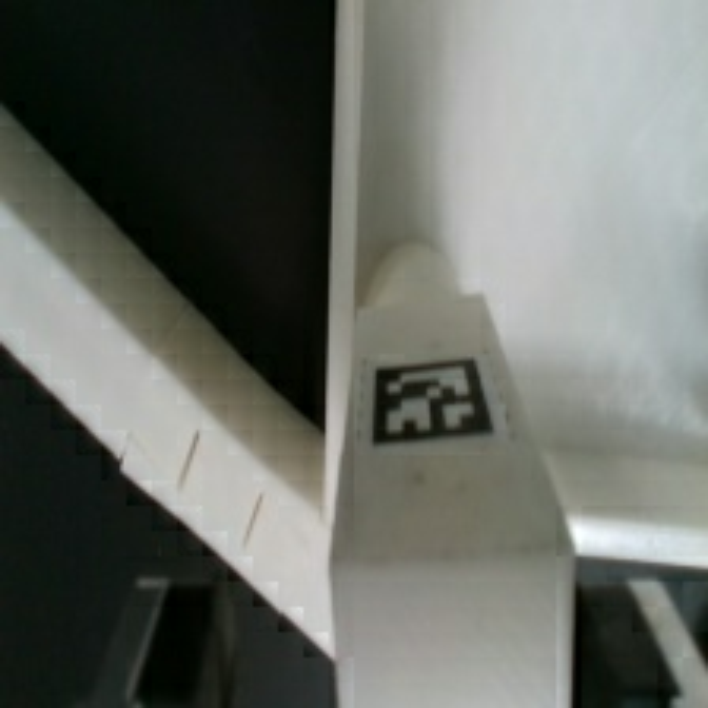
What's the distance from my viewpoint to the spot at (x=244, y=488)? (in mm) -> Estimated at 136 mm.
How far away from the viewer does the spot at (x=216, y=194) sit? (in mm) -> It's 151 mm away.
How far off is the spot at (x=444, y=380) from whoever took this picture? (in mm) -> About 93 mm from the camera.
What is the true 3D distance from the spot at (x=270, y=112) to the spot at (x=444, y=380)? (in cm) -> approx 8.0 cm
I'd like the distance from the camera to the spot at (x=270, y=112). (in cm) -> Estimated at 14.6 cm.
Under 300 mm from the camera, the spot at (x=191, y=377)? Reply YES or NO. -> YES.
